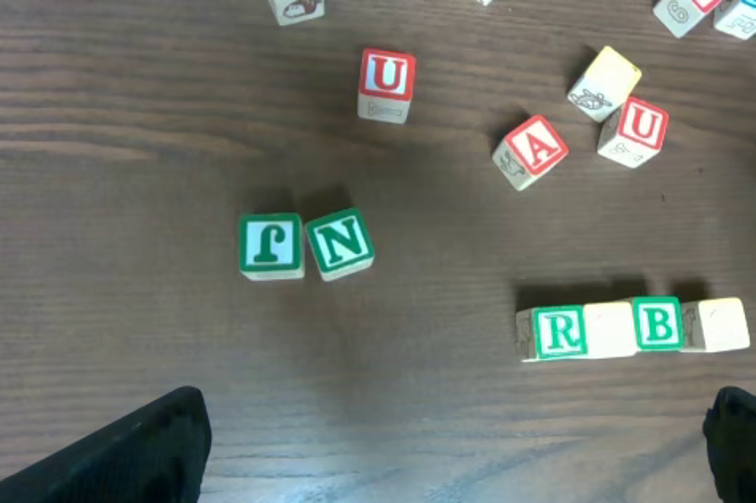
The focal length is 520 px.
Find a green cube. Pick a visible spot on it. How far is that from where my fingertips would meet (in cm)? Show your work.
Where the fingertips would meet: pixel (448, 418), depth ≈ 9.5 cm
Green cube: pixel (270, 248), depth ≈ 26.0 cm
Forward = object depth − fingertip depth = 26.0 − 9.5 = 16.5 cm
Right of the fingertips ≈ -9.1 cm
Down from the fingertips ≈ -2.7 cm
Distance = √(forward² + right² + down²) = √(16.5² + (-9.1)² + (-2.7)²) = 19.0 cm
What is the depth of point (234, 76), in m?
0.307
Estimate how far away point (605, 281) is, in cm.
32.7
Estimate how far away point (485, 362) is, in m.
0.300
